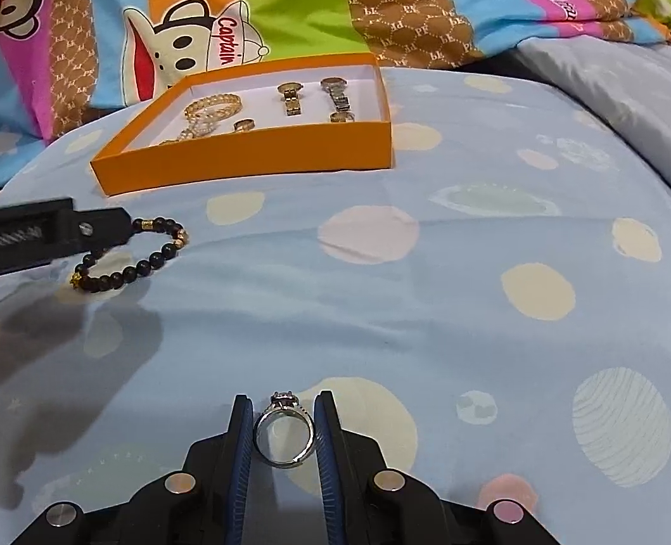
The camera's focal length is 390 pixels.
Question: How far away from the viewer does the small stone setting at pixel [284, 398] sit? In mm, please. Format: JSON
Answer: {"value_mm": 127}

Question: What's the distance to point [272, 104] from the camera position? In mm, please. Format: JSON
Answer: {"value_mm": 345}

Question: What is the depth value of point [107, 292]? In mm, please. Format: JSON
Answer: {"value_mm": 182}

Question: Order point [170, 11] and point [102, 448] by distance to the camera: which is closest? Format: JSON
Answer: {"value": "point [102, 448]"}

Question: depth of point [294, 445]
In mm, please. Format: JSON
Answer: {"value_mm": 117}

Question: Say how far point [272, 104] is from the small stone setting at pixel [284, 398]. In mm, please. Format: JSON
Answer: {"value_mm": 300}

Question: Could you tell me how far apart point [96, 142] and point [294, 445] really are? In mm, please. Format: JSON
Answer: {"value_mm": 401}

